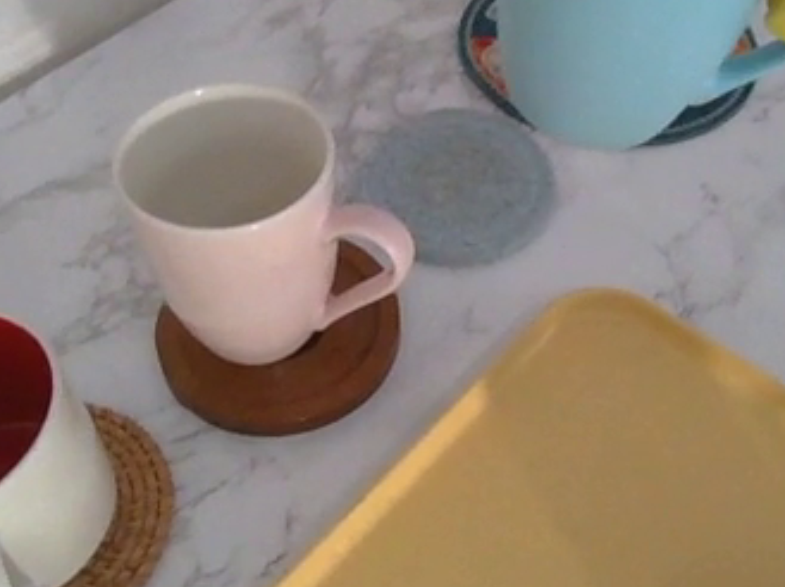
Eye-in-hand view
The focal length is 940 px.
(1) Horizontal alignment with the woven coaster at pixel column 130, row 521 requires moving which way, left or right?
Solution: left
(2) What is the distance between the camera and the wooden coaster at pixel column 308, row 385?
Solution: 0.401 meters
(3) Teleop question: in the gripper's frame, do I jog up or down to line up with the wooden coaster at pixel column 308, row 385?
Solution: down
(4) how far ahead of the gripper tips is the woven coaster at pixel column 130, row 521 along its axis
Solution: 0.198 meters
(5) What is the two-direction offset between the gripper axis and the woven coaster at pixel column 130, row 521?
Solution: left 0.125 meters, down 0.195 meters
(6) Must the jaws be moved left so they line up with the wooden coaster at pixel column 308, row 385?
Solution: yes
